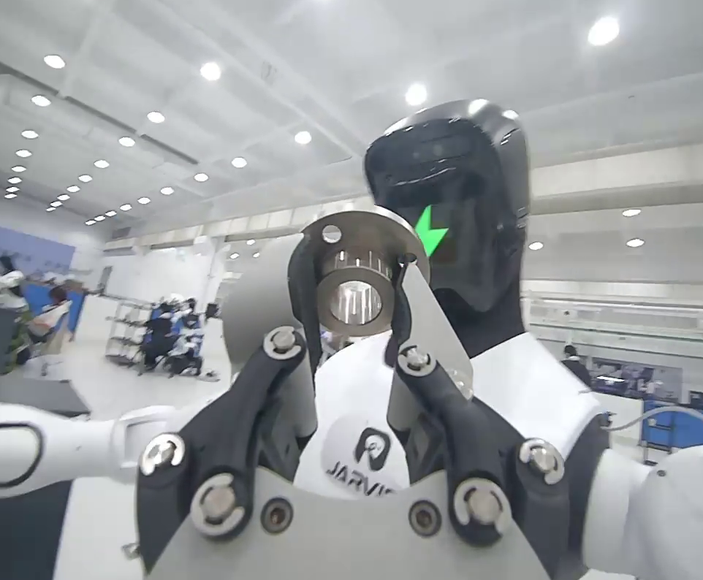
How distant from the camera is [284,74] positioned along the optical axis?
15.349 feet

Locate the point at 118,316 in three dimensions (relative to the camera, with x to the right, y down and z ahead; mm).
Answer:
(-3765, 435, 5530)

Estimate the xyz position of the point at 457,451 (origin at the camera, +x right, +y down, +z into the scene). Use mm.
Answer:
(21, 32, 71)

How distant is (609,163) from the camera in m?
5.224

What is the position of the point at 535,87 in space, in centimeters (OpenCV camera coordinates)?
(239.8, -263.8, 432.6)

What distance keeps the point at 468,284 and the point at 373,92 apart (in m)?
5.270

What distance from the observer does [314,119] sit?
5413 mm

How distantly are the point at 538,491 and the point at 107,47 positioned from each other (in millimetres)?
6698

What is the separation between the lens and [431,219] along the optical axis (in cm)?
35.0

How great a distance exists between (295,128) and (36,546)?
597.5cm

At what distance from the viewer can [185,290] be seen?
7.233 metres

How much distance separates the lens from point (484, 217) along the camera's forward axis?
0.331 meters

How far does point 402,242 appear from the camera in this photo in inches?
4.94

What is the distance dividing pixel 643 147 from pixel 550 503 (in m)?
6.776

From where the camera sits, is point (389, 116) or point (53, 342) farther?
point (389, 116)

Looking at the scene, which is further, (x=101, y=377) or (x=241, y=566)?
(x=101, y=377)

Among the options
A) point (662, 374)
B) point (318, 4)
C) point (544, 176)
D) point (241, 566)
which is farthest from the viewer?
point (662, 374)

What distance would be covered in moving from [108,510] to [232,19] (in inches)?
197.44

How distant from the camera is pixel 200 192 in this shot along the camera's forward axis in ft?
25.949

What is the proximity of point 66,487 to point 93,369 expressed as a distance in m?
4.328

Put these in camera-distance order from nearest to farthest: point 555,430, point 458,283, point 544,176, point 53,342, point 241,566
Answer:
point 241,566 < point 555,430 < point 458,283 < point 53,342 < point 544,176

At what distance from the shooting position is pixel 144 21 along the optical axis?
412.3 cm

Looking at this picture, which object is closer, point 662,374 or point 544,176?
point 544,176
